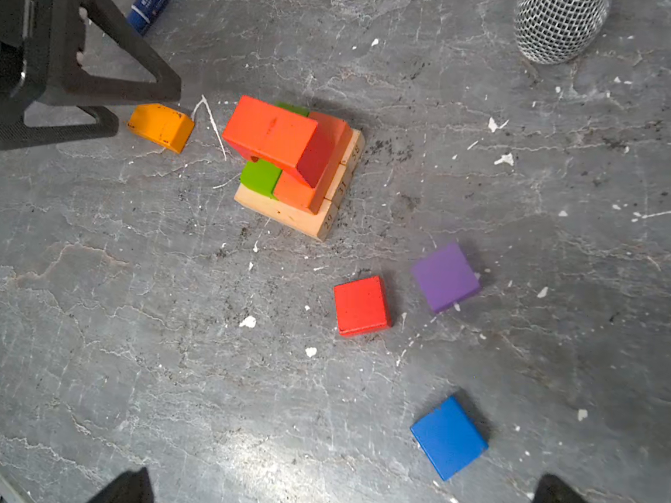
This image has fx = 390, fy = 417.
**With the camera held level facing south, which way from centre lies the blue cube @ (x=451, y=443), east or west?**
West

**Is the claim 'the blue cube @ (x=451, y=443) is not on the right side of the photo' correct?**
No

